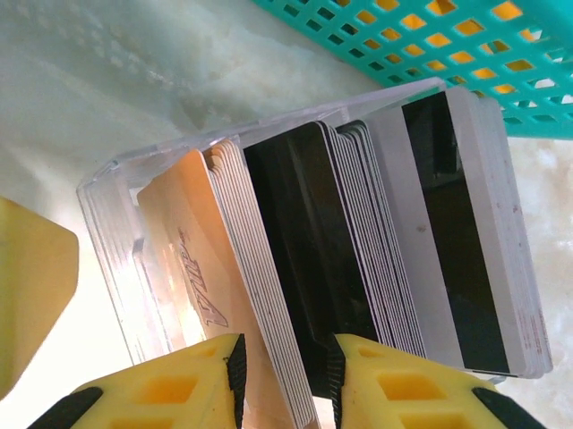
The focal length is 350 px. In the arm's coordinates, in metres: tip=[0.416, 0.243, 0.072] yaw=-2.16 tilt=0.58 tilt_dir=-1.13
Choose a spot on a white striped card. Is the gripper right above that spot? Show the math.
White striped card: pixel (456, 233)
Where the gripper would land: (288, 351)
Gap right in the image ≈ 0.049 m
Gap up in the image ≈ 0.031 m
Image right, in the arm's axes = (cos(yaw), sin(yaw)) = (cos(-2.16), sin(-2.16)) = (-0.556, -0.831)
Image up, in the arm's axes = (-sin(yaw), cos(yaw)) = (0.831, -0.556)
Move = gap right × image right + gap up × image up = 0.049 × (-0.556, -0.831) + 0.031 × (0.831, -0.556) = (-0.001, -0.058) m
Target = tip + move = (0.416, 0.243) + (-0.001, -0.058) = (0.415, 0.185) m
Length of the move = √((-0.001)² + (-0.058)²) = 0.058 m
Lined up (within 0.02 m)? 0.058 ≥ 0.02, so no
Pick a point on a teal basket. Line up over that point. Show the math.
Teal basket: pixel (465, 46)
Where the gripper would land: (288, 351)
Gap right in the image ≈ 0.058 m
Gap up in the image ≈ 0.089 m
Image right, in the arm's axes = (cos(yaw), sin(yaw)) = (cos(-2.16), sin(-2.16)) = (-0.556, -0.831)
Image up, in the arm's axes = (-sin(yaw), cos(yaw)) = (0.831, -0.556)
Move = gap right × image right + gap up × image up = 0.058 × (-0.556, -0.831) + 0.089 × (0.831, -0.556) = (0.042, -0.098) m
Target = tip + move = (0.416, 0.243) + (0.042, -0.098) = (0.458, 0.145) m
Length of the move = √(0.042² + (-0.098)²) = 0.107 m
Lined up already (within 0.02 m)? 0.107 ≥ 0.02, so no
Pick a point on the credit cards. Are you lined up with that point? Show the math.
Credit cards: pixel (304, 260)
Where the gripper would land: (288, 351)
Gap right in the image ≈ 0.006 m
Gap up in the image ≈ 0.023 m
Image right, in the arm's axes = (cos(yaw), sin(yaw)) = (cos(-2.16), sin(-2.16)) = (-0.556, -0.831)
Image up, in the arm's axes = (-sin(yaw), cos(yaw)) = (0.831, -0.556)
Move = gap right × image right + gap up × image up = 0.006 × (-0.556, -0.831) + 0.023 × (0.831, -0.556) = (0.016, -0.018) m
Target = tip + move = (0.416, 0.243) + (0.016, -0.018) = (0.432, 0.225) m
Length of the move = √(0.016² + (-0.018)²) = 0.024 m
Lined up (within 0.02 m)? 0.024 ≥ 0.02, so no
